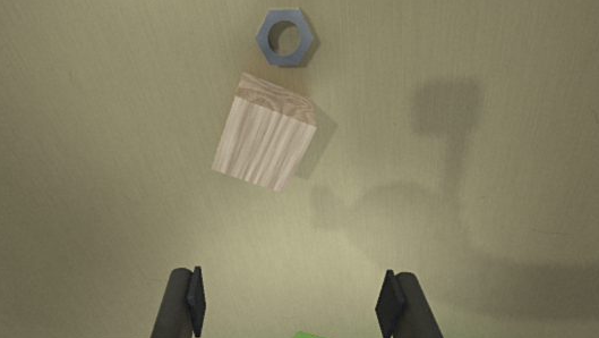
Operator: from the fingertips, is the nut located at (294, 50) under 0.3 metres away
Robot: Yep.
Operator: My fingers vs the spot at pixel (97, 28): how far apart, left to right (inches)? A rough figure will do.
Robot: 5 inches to the left.
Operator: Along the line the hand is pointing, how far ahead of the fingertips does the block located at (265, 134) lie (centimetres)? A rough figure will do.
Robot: 11 centimetres.
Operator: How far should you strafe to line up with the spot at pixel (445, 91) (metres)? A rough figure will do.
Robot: 0.12 metres to the right.
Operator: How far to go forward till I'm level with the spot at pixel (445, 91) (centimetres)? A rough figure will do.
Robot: 16 centimetres.
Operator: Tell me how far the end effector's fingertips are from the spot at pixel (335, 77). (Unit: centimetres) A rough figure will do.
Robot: 17 centimetres.
